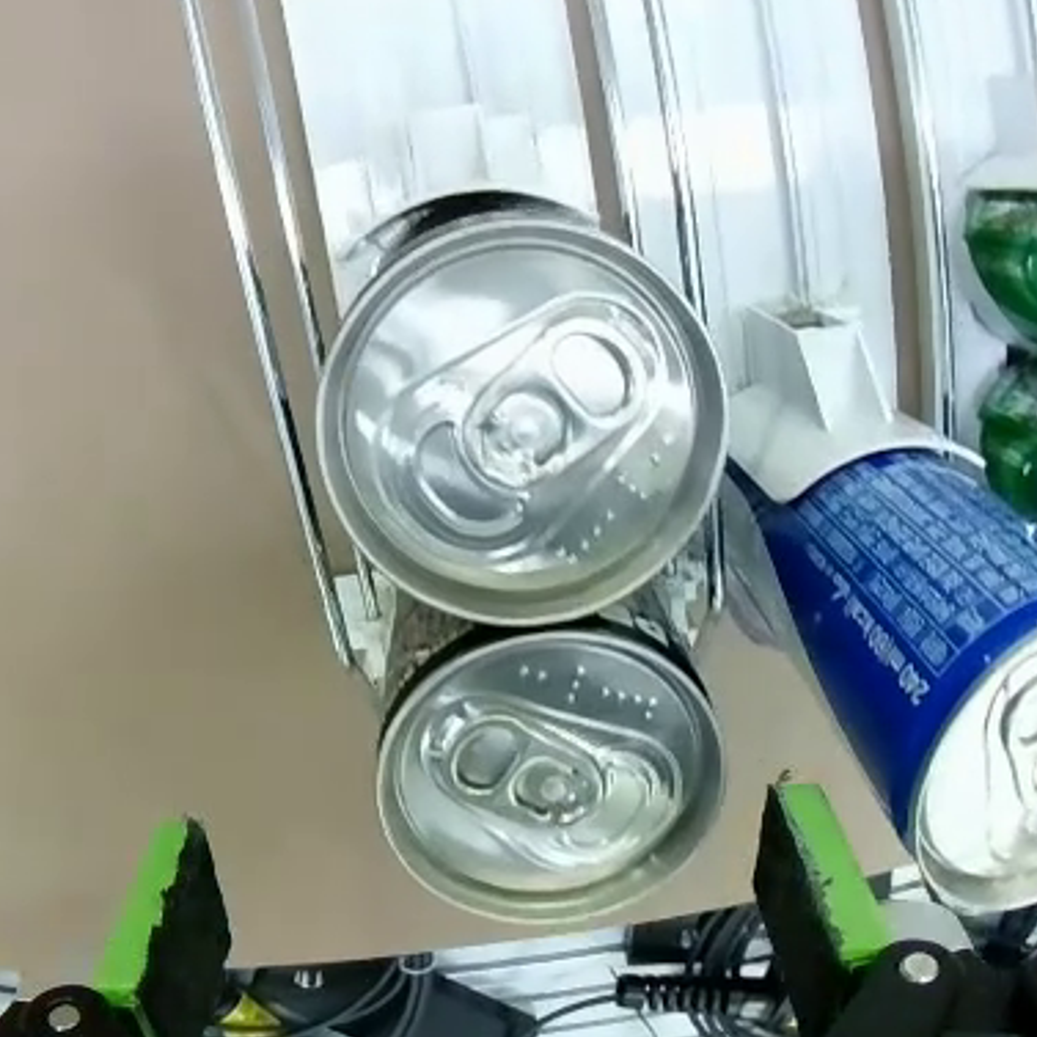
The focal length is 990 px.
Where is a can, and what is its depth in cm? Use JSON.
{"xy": [526, 411], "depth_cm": 12.2}
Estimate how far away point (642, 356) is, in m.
0.120
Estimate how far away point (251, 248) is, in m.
0.234
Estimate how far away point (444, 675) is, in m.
0.138
